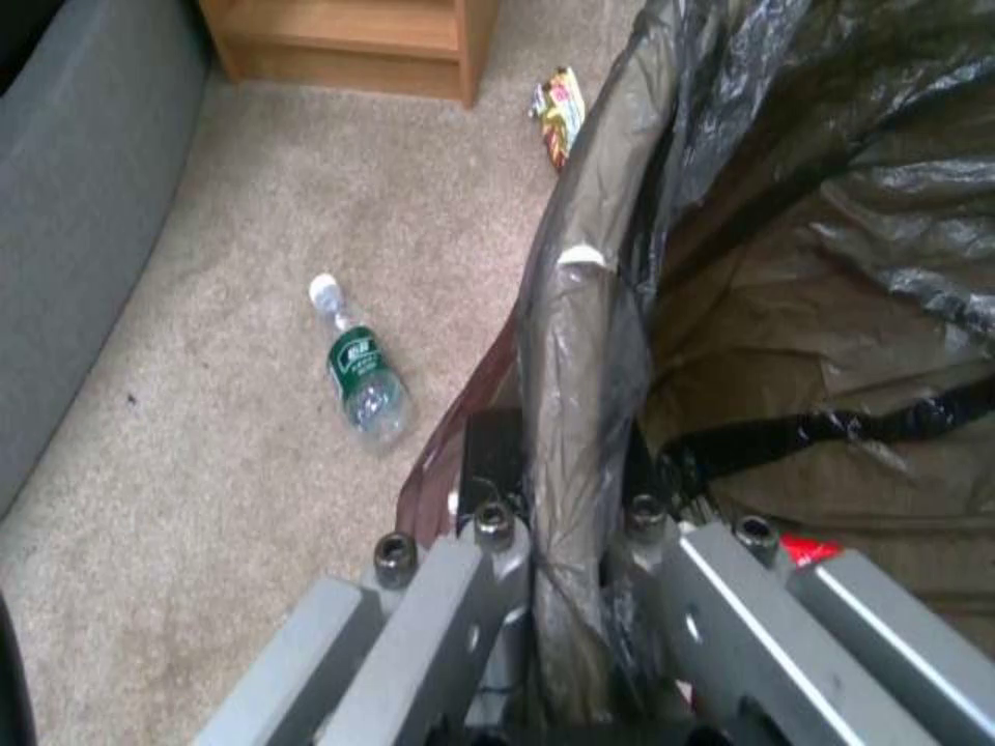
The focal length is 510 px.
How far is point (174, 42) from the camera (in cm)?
70.8
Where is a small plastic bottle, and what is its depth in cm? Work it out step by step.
Pixel: (371, 390)
Opposite edges: (314, 280), (394, 440)
Apparent span = sqrt((394 - 314)^2 + (440 - 280)^2) = 179 px
Actual span: about 19.6 cm
Distance = focal length * actual span / apparent span = 510 * 19.6 / 179 = 55.8 cm
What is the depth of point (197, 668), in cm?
48.8
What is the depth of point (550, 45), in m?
0.835
